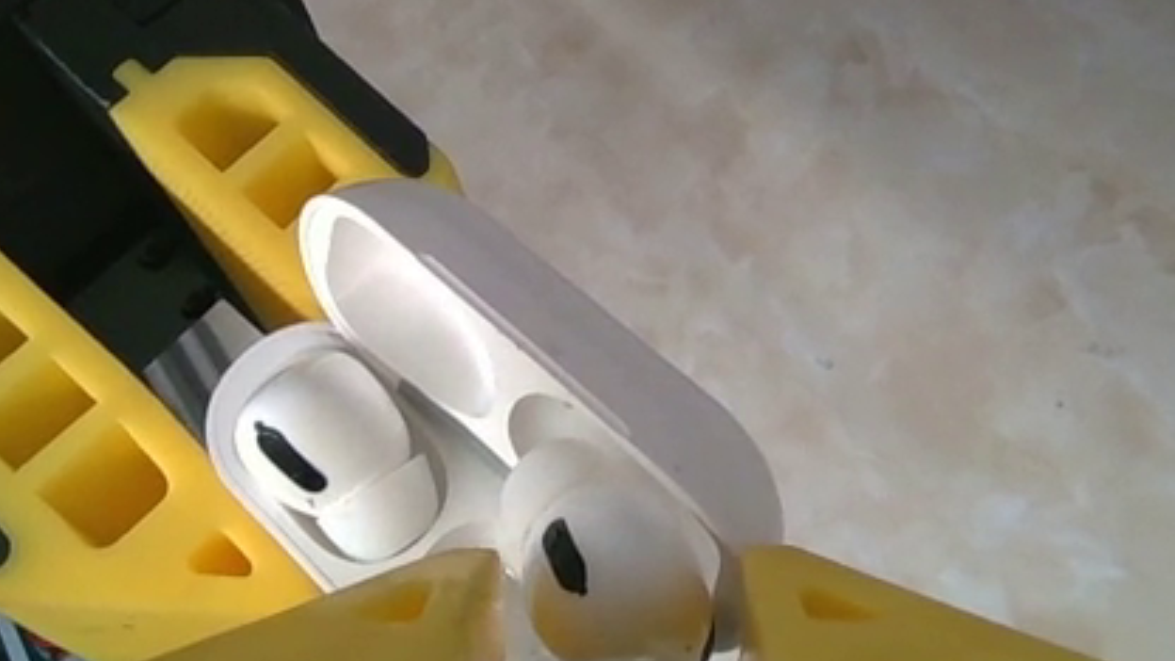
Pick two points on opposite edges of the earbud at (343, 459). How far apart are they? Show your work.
True size ≈ 1.4 cm
Edges: (284, 504), (401, 416)
Apparent size = √((401 - 284)² + (504 - 416)²) = 146 px
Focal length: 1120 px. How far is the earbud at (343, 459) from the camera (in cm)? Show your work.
Distance from the camera = focal length × true size / apparent size = 1120 × 1.4 / 146 = 10.7 cm
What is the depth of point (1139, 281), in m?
0.334
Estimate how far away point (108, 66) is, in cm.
13.7
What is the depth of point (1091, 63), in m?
0.360
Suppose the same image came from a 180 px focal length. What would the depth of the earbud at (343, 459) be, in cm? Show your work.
Distance from the camera = focal length × true size / apparent size = 180 × 1.4 / 146 = 1.7 cm
